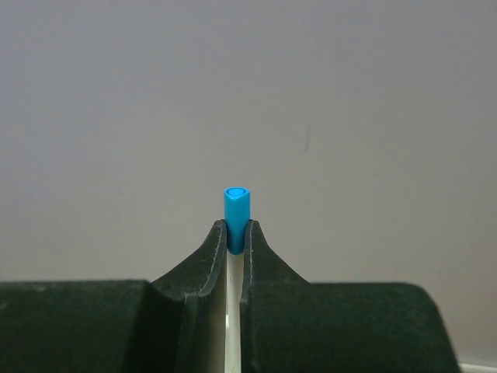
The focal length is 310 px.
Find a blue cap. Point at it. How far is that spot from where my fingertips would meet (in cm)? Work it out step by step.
Where the fingertips would meet: pixel (238, 228), depth ≈ 14.9 cm
Blue cap: pixel (237, 212), depth ≈ 13.3 cm
Forward = object depth - fingertip depth = 13.3 - 14.9 = -1.6 cm
Right of the fingertips ≈ 0.0 cm
Down from the fingertips ≈ -0.9 cm
Distance = sqrt(forward^2 + right^2 + down^2) = sqrt((-1.6)^2 + 0.0^2 + (-0.9)^2) = 1.8 cm
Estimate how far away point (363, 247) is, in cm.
32.9
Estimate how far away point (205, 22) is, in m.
0.228
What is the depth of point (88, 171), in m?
0.324
